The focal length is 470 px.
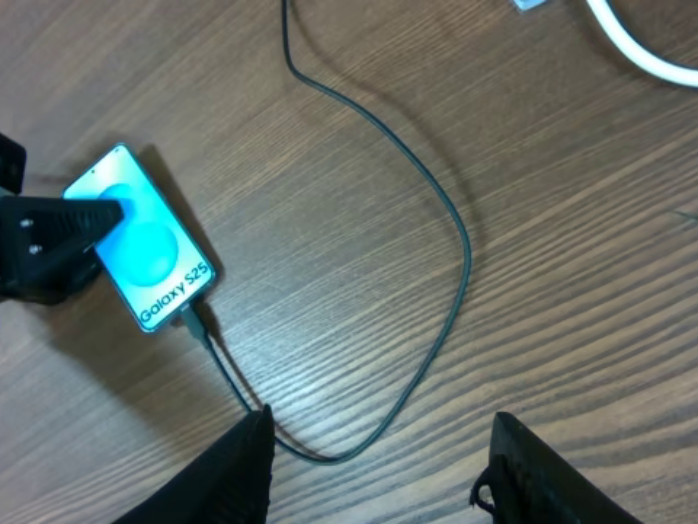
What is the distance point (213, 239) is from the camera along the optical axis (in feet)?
1.189

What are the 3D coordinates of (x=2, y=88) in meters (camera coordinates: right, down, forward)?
(-0.356, -0.179, 0.506)

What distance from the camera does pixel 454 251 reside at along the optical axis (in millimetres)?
280

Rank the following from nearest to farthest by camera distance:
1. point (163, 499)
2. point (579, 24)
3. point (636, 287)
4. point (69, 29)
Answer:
point (163, 499) < point (636, 287) < point (579, 24) < point (69, 29)

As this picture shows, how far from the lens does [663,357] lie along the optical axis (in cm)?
22.7

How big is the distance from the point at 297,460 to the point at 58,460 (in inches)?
9.18

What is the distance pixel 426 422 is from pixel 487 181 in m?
0.148

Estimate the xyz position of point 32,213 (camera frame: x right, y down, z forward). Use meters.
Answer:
(-0.227, -0.035, 0.353)

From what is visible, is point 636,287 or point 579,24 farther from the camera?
point 579,24

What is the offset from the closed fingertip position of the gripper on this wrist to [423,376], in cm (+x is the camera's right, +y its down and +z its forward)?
(3.9, 3.4, 18.6)

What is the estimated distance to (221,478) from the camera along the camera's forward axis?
6.8cm

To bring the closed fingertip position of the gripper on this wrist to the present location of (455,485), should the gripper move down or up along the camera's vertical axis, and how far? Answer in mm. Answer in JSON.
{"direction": "down", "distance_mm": 94}

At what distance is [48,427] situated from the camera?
41.9 cm

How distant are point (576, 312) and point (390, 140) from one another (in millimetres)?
155

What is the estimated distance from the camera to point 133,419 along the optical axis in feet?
1.240

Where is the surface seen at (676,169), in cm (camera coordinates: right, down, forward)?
(17.1, -4.8, 23.3)

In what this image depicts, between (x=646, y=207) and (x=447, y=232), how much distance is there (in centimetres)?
10.8

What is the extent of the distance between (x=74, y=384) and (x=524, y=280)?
1.226 feet

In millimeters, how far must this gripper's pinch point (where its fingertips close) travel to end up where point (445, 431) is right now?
195

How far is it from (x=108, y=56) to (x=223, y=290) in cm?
25.8

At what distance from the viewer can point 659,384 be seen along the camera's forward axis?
0.745 ft

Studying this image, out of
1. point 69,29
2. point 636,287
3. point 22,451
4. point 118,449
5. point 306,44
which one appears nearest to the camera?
point 636,287

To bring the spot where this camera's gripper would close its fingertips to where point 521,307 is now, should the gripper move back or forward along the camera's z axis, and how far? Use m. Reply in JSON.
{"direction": "forward", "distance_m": 0.166}

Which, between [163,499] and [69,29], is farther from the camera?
[69,29]

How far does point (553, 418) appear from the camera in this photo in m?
0.247

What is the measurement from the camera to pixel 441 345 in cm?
27.8

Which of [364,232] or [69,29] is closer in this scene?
[364,232]
